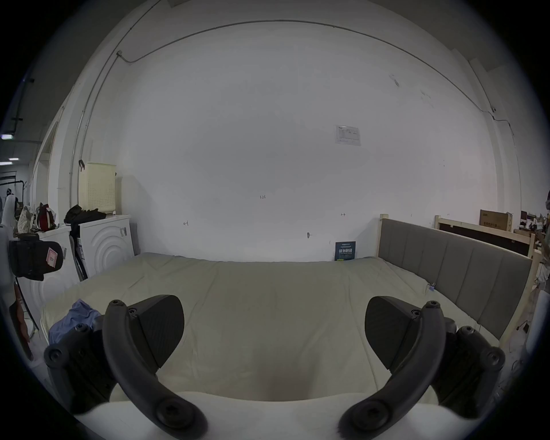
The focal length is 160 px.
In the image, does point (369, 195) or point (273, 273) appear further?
point (369, 195)

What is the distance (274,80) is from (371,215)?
1.399 m

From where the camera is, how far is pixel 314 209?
3.862 ft

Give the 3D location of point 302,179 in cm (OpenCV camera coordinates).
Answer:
(20.1, -30.0, 115.3)

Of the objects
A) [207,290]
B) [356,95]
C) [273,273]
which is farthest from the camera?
[356,95]

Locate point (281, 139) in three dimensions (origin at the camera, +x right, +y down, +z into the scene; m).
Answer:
(0.049, -0.600, 1.122)

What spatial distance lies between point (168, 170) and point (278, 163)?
36.76 inches

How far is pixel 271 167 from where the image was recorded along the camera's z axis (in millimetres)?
1147

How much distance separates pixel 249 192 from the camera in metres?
1.170

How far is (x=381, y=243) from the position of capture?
3.488 feet

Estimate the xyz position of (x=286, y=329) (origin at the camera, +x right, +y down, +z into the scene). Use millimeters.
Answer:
(38, 376, 478)

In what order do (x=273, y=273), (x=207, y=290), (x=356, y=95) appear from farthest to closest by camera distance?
(x=356, y=95), (x=273, y=273), (x=207, y=290)

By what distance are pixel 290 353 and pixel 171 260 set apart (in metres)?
1.058

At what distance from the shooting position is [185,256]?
4.055 feet

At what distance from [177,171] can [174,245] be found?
2.067ft

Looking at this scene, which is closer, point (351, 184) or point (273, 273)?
point (273, 273)

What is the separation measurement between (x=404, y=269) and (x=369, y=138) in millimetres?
1038

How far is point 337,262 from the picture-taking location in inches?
42.78

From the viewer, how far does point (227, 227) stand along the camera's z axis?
1.201 m

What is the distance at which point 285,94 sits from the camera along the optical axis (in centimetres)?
107.0

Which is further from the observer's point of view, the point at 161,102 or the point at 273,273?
the point at 161,102

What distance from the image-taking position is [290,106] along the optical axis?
1.085m

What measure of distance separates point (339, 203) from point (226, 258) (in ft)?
3.204
